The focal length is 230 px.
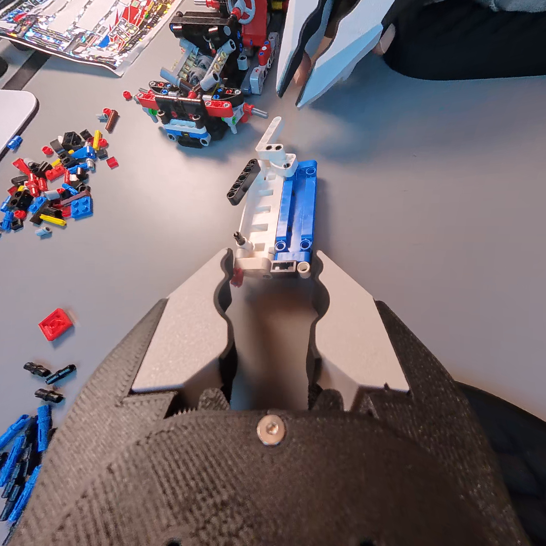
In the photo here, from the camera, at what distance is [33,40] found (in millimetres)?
260

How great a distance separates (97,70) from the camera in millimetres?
263

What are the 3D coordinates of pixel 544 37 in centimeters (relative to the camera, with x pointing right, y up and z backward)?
(22.0, 19.1, -18.5)

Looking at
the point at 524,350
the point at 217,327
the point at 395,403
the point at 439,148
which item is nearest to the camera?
the point at 395,403

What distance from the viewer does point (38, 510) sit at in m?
0.04

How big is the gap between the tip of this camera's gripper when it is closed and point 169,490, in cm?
12.5

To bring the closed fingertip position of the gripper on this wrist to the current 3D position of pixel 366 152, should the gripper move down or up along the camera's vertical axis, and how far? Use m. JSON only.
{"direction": "up", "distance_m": 0.085}

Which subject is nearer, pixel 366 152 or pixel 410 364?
pixel 410 364

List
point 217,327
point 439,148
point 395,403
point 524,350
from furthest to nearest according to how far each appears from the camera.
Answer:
point 439,148 → point 524,350 → point 217,327 → point 395,403

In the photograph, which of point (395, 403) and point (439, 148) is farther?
point (439, 148)

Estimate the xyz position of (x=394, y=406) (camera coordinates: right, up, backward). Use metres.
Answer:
(0.031, -0.034, -0.058)

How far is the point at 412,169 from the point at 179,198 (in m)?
0.19

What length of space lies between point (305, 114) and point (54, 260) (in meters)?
0.25

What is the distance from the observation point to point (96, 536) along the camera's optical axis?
37 millimetres

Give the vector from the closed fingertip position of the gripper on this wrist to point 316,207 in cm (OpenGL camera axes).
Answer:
(3.4, 3.6, -2.3)

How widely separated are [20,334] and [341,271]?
0.732 ft

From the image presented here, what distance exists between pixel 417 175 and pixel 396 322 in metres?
0.15

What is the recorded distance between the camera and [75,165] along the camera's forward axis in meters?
0.21

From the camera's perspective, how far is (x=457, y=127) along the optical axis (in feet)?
0.62

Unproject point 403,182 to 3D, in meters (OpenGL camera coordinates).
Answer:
(0.101, 0.070, -0.176)

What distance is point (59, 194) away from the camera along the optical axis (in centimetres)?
19.9

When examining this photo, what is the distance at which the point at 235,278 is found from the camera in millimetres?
142

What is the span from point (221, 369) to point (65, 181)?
24.1 cm

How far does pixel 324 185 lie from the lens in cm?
18.2

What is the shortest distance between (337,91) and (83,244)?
0.26 metres

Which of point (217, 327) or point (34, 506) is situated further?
point (217, 327)

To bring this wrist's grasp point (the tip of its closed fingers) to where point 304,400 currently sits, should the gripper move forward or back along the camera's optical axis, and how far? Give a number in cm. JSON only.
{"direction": "back", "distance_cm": 2.0}
